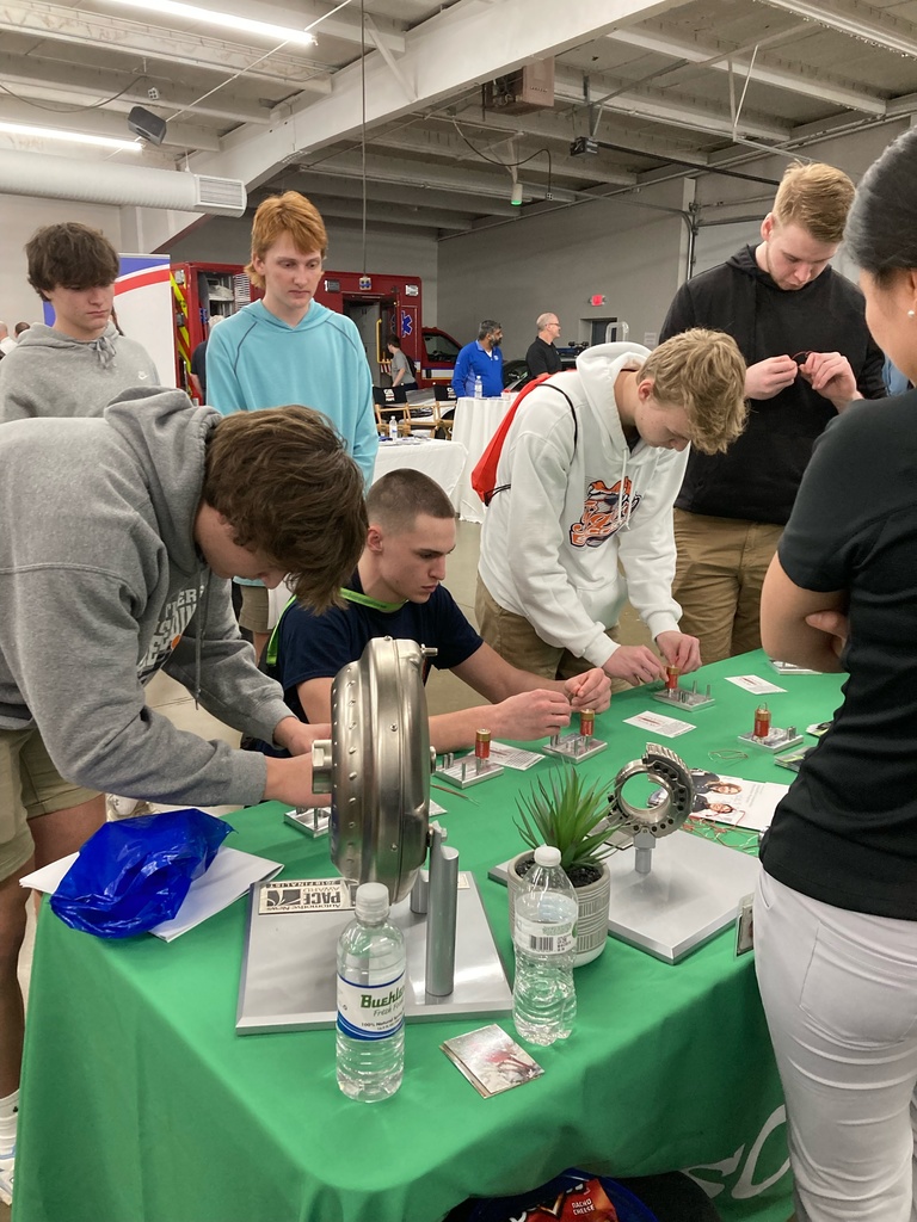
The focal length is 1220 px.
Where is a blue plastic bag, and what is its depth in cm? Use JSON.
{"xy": [137, 871], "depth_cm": 134.6}
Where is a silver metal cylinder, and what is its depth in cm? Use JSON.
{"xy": [442, 917], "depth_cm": 123.5}
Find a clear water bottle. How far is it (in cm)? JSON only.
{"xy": [369, 1000], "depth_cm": 108.8}
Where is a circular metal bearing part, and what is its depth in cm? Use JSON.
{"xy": [377, 766], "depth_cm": 110.7}
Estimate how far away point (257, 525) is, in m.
1.36
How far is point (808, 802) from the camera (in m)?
1.17
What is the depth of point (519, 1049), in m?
1.19
